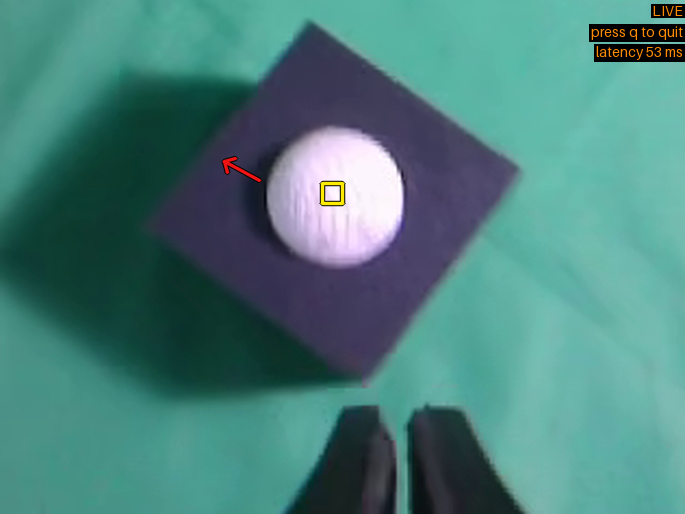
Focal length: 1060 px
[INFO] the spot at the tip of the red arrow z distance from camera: 32.5 cm
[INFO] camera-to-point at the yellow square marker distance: 30.8 cm
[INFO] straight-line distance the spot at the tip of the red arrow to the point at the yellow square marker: 3.9 cm
